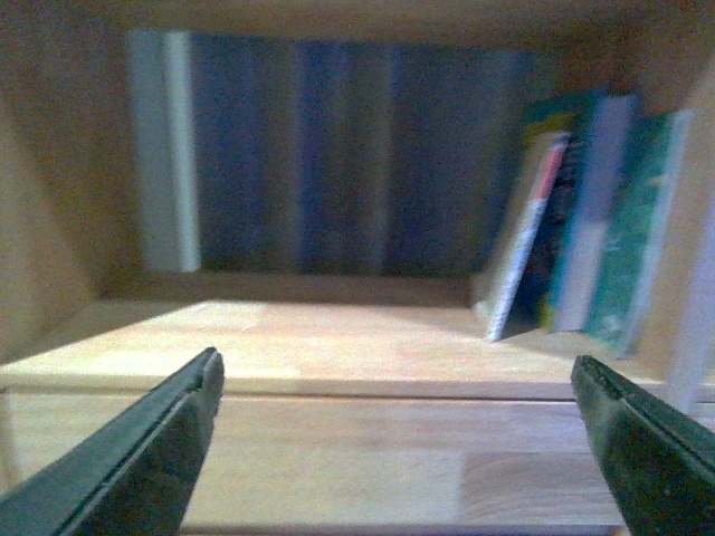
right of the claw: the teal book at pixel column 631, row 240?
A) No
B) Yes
B)
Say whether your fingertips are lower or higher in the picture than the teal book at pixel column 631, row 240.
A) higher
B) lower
B)
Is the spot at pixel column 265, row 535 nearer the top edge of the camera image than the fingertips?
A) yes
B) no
B)
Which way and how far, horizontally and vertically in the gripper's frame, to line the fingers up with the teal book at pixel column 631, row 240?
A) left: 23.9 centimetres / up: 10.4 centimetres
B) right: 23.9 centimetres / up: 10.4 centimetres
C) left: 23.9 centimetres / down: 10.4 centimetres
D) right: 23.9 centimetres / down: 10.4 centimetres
D)
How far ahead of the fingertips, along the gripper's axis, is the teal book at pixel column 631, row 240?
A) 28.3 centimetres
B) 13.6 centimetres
A)
